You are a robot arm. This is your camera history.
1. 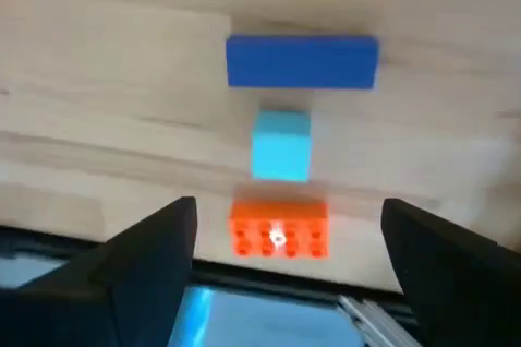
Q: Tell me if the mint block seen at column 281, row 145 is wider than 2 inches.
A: No.
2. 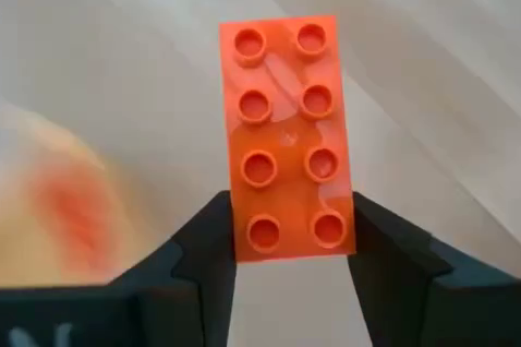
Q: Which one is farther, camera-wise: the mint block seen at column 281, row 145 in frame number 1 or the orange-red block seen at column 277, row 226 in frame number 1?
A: The orange-red block.
